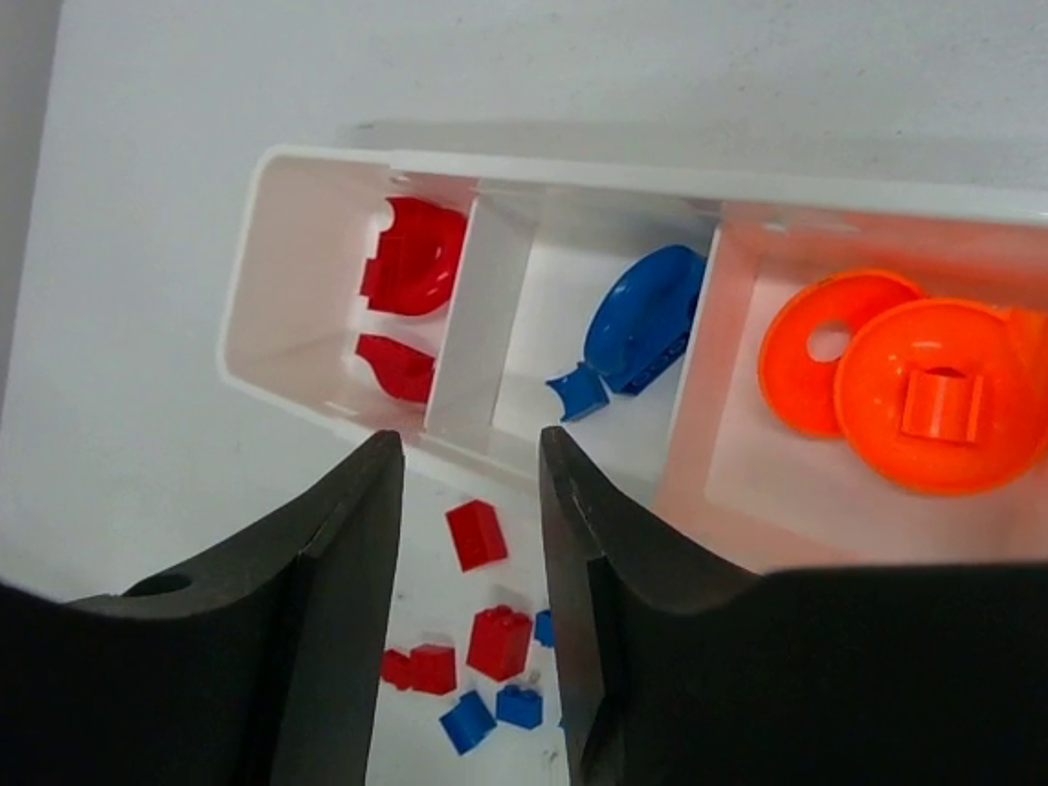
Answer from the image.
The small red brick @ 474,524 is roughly 0.7 inches across.
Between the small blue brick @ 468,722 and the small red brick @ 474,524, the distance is 2.9 inches.
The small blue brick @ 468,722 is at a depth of 10.7 inches.
